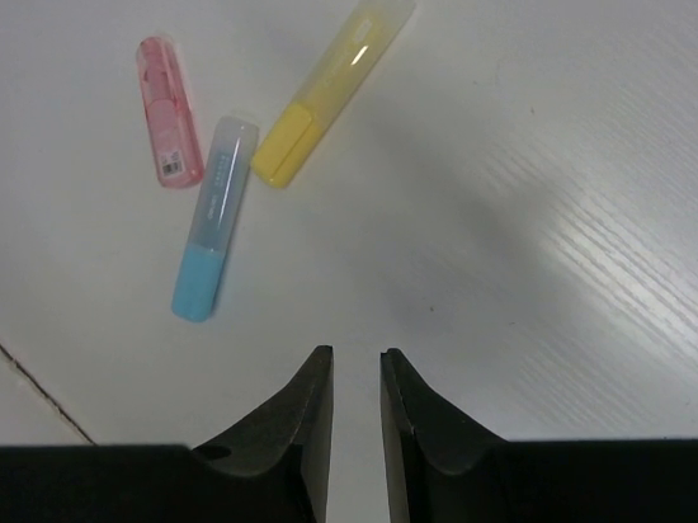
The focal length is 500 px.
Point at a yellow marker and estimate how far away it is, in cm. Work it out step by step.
Location: (385, 8)
Opposite edges: (313, 69), (350, 95)
Size in the image = √((350 - 313)² + (95 - 69)²) = 45 px
Physical size ≈ 2.4 cm
Distance from the camera = focal length × physical size / size in the image = 500 × 2.4 / 45 = 26.7 cm
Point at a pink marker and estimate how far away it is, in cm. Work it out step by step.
Location: (173, 139)
Opposite edges: (154, 38), (183, 187)
Size in the image = √((183 - 154)² + (187 - 38)²) = 152 px
Physical size ≈ 8.4 cm
Distance from the camera = focal length × physical size / size in the image = 500 × 8.4 / 152 = 27.6 cm
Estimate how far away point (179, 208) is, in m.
0.30
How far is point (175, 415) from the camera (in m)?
0.32
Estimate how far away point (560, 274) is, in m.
0.24
